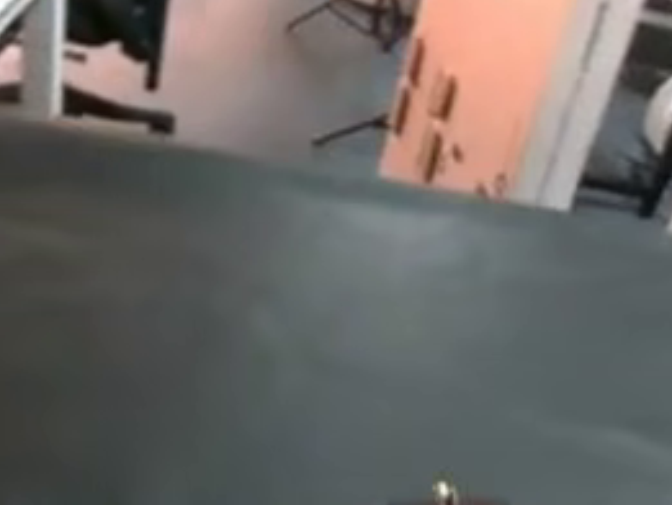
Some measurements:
Depth reading at the spot at pixel (153, 325)? Roughly is fine.
About 42 centimeters.
Range to the spot at pixel (629, 410)? Roughly is fine.
About 44 centimeters.
Estimate the true distance between the spot at pixel (629, 410) and the spot at pixel (405, 140). Roughly is fine.
About 147 centimeters.
Using depth, how far is the spot at pixel (379, 104) from the spot at pixel (240, 122)? Roughly is fine.
About 57 centimeters.
